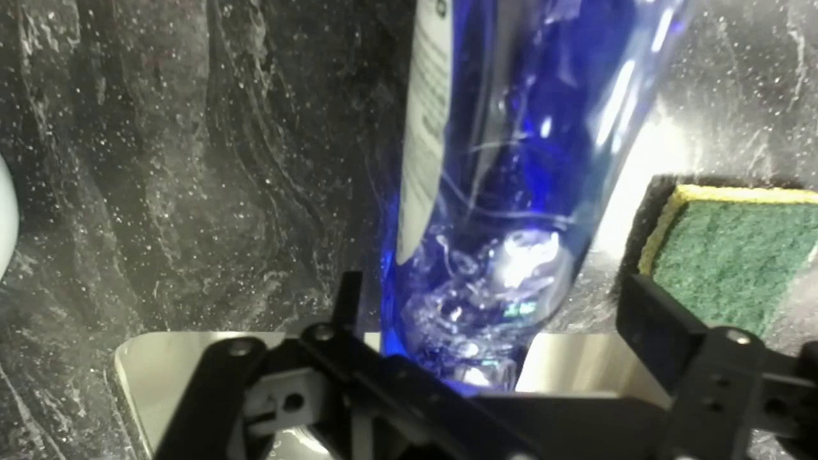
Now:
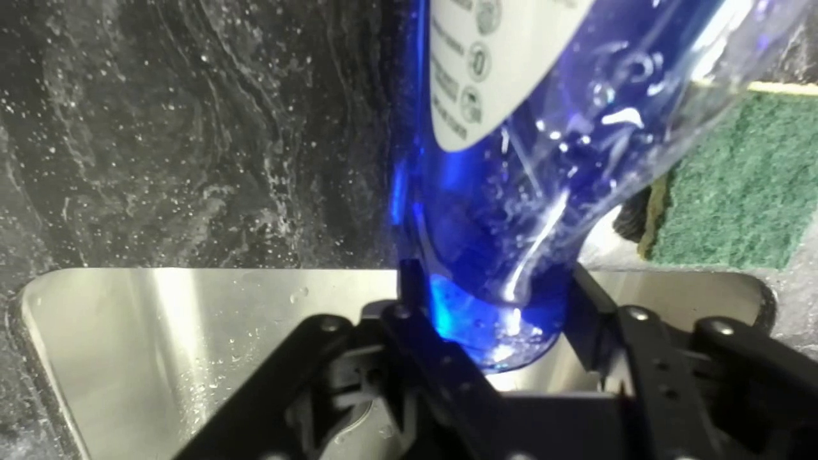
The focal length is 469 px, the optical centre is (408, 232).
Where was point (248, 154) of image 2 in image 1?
[300, 248]
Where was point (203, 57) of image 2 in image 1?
[267, 181]
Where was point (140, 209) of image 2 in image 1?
[214, 288]
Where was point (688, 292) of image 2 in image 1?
hidden
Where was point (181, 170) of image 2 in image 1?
[247, 260]
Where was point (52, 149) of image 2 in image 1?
[149, 247]
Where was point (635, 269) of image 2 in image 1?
hidden
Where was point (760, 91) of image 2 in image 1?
[727, 200]
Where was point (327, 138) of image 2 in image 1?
[363, 236]
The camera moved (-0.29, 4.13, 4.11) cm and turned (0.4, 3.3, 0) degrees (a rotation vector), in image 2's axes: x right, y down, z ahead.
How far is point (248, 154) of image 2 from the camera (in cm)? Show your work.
Match in image 1: (300, 248)
Lens distortion: small
Corrected for the turn = (300, 248) rotated by (-0.4, -3.3, 0) degrees = (271, 252)
Disparity in y = 252 - 154 = 98 px
Pixels from centre = 252 - 232 = 20 px
Depth = (focal length × move down - pixels from centre × move ahead) / disparity = (469 × 4.13 - 20 × 4.11) / 98 = (1936.97 - 82.2) / 98 = 1854.77 / 98 = 18.9 cm
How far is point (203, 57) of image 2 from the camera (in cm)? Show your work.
Match in image 1: (267, 181)
Lens distortion: small
Corrected for the turn = (267, 181) rotated by (-0.4, -3.3, 0) degrees = (237, 183)
Disparity in y = 183 - 57 = 126 px
Pixels from centre = 183 - 232 = -49 px
Depth = (focal length × move down - pixels from centre × move ahead) / disparity = (469 × 4.13 - (-49) × 4.11) / 126 = (1936.97 - (-201.39)) / 126 = 2138.36 / 126 = 17.0 cm
